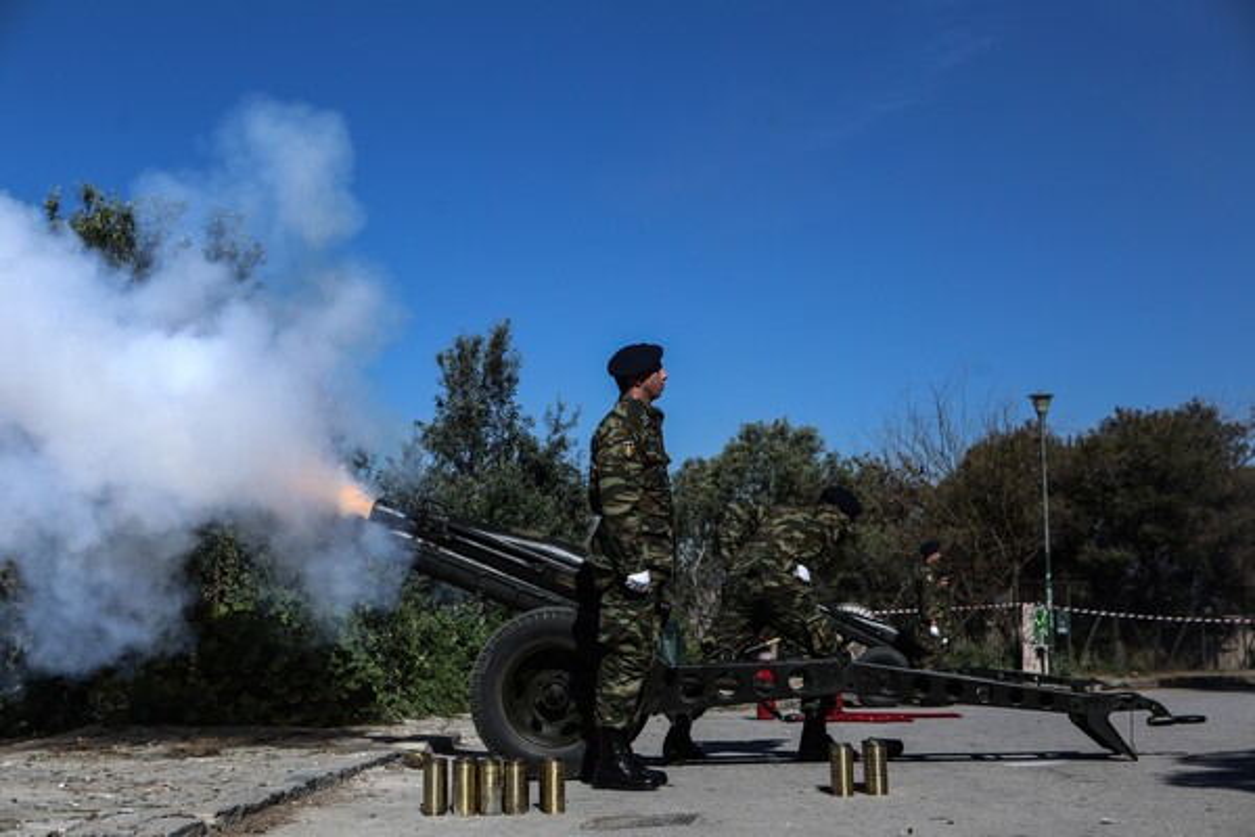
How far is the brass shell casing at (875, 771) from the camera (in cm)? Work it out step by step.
Opposite edges: (874, 738), (877, 796)
True size ≈ 29.6 cm
Size in the image = sqrt((877 - 874)^2 + (796 - 738)^2) = 58 px
Focal length ≈ 1380 px
Distance from the camera = focal length * true size / size in the image = 1380 * 29.6 / 58 = 704.3 cm
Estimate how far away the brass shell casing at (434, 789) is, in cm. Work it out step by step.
Opposite edges: (436, 755), (434, 816)
True size ≈ 29.1 cm
Size in the image = sqrt((436 - 434)^2 + (816 - 755)^2) = 61 px
Distance from the camera = focal length * true size / size in the image = 1380 * 29.1 / 61 = 658.3 cm
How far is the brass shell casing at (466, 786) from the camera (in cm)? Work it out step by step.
Opposite edges: (464, 756), (464, 816)
True size ≈ 28.6 cm
Size in the image = 816 - 756 = 60 px
Distance from the camera = focal length * true size / size in the image = 1380 * 28.6 / 60 = 657.8 cm
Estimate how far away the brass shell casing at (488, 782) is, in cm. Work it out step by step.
Opposite edges: (489, 757), (489, 815)
True size ≈ 27.8 cm
Size in the image = 815 - 757 = 58 px
Distance from the camera = focal length * true size / size in the image = 1380 * 27.8 / 58 = 661.4 cm
